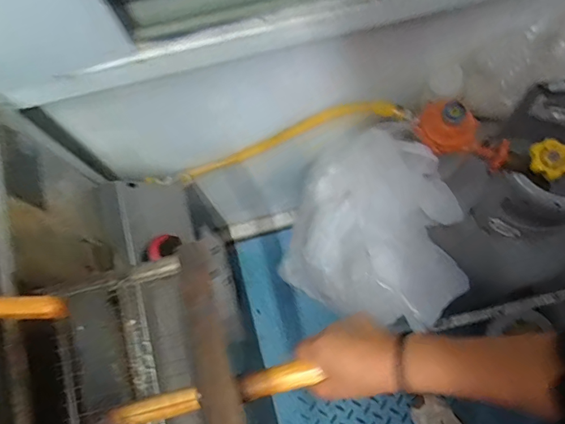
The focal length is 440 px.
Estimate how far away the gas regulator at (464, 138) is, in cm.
65.9
